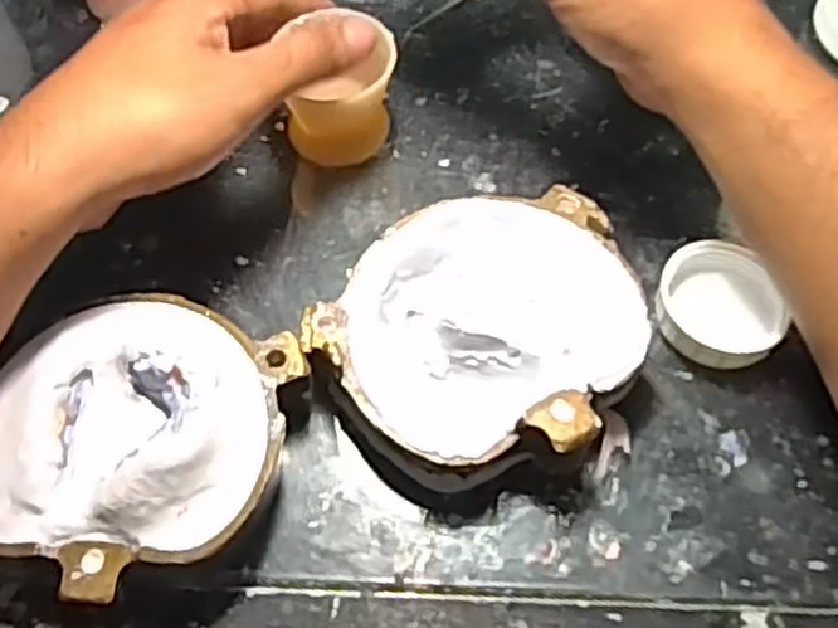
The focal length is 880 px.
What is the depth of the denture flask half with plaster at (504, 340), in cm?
31.5
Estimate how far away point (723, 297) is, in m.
0.316
